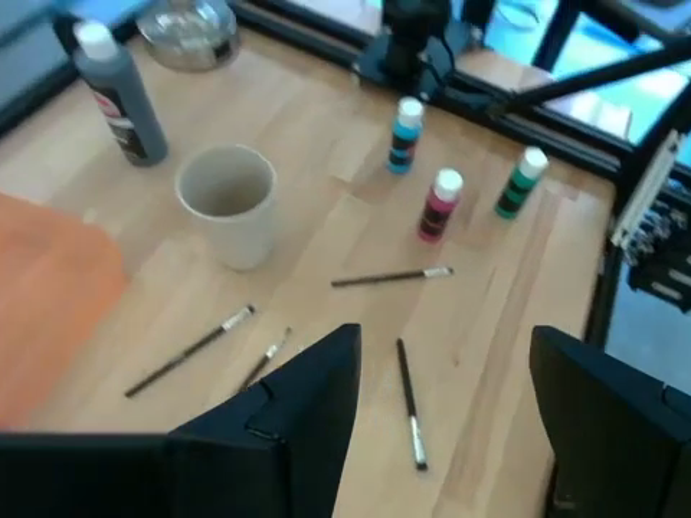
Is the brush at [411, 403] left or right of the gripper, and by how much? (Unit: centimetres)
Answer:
0.2 left
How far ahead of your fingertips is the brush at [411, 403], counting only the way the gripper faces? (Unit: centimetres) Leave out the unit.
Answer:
29.3
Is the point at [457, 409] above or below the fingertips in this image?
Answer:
below
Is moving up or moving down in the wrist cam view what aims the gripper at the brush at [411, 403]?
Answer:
down
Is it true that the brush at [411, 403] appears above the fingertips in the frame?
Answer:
no
